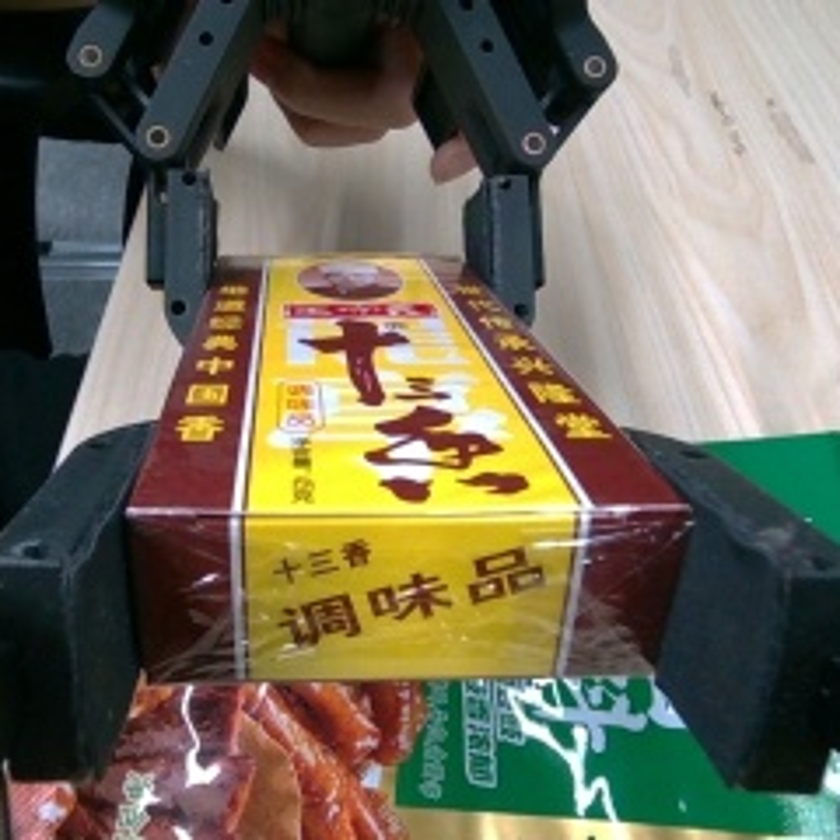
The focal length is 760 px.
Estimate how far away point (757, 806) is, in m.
0.168
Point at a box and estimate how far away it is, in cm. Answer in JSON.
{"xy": [407, 519], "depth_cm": 7.6}
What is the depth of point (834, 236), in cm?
29.2
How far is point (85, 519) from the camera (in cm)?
7.3
